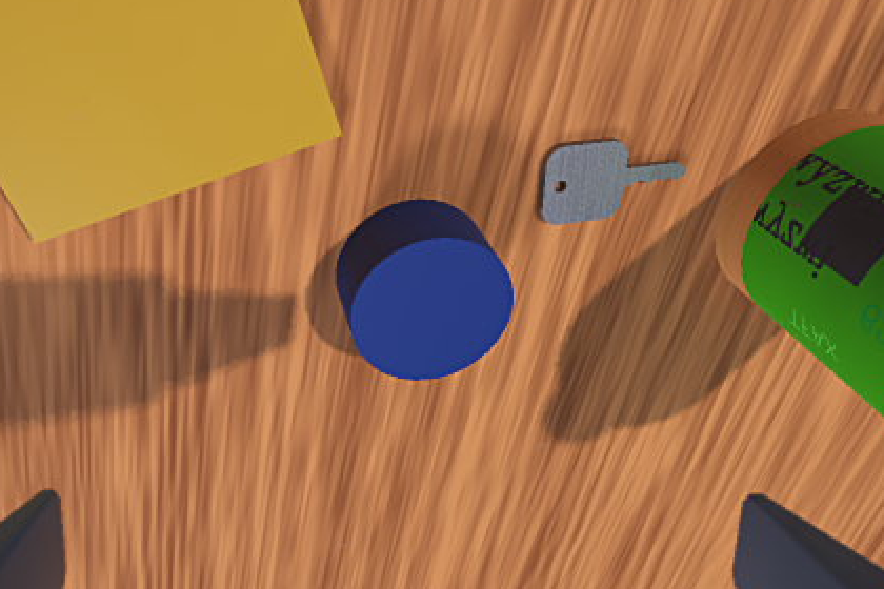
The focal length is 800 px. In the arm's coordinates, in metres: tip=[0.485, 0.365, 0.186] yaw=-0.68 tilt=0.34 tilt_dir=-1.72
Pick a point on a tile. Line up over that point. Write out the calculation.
Tile: at (102, 5)
Spot straight below the gripper: (295, 182)
Error right in the image ≈ -0.046 m
Error up in the image ≈ 0.050 m
Image right, in the arm's axes = (cos(yaw), sin(yaw)) = (cos(-0.68), sin(-0.68)) = (0.778, -0.629)
Image up, in the arm's axes = (-sin(yaw), cos(yaw)) = (0.629, 0.778)
Move = error right × image right + error up × image up = -0.046 × (0.778, -0.629) + 0.050 × (0.629, 0.778) = (-0.004, 0.068) m
Goal = tip + move = (0.485, 0.365) + (-0.004, 0.068) = (0.481, 0.433) m
Distance to move = √((-0.004)² + 0.068²) = 0.068 m
Lined up before the move (within 0.02 m)? 0.068 ≥ 0.02, so no
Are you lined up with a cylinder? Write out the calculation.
Cylinder: at (422, 291)
Spot straight below the gripper: (295, 182)
Error right in the image ≈ 0.032 m
Error up in the image ≈ -0.024 m
Image right, in the arm's axes = (cos(yaw), sin(yaw)) = (cos(-0.68), sin(-0.68)) = (0.778, -0.629)
Image up, in the arm's axes = (-sin(yaw), cos(yaw)) = (0.629, 0.778)
Move = error right × image right + error up × image up = 0.032 × (0.778, -0.629) + (-0.024) × (0.629, 0.778) = (0.010, -0.039) m
Goal = tip + move = (0.485, 0.365) + (0.010, -0.039) = (0.495, 0.326) m
Distance to move = √(0.010² + (-0.039)²) = 0.040 m
Lined up (within 0.02 m)? 0.040 ≥ 0.02, so no
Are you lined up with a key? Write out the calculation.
Key: at (592, 179)
Spot straight below the gripper: (295, 182)
Error right in the image ≈ 0.089 m
Error up in the image ≈ -0.002 m
Image right, in the arm's axes = (cos(yaw), sin(yaw)) = (cos(-0.68), sin(-0.68)) = (0.778, -0.629)
Image up, in the arm's axes = (-sin(yaw), cos(yaw)) = (0.629, 0.778)
Move = error right × image right + error up × image up = 0.089 × (0.778, -0.629) + (-0.002) × (0.629, 0.778) = (0.068, -0.058) m
Goal = tip + move = (0.485, 0.365) + (0.068, -0.058) = (0.553, 0.307) m
Distance to move = √(0.068² + (-0.058)²) = 0.089 m
Lined up (within 0.02 m)? 0.089 ≥ 0.02, so no
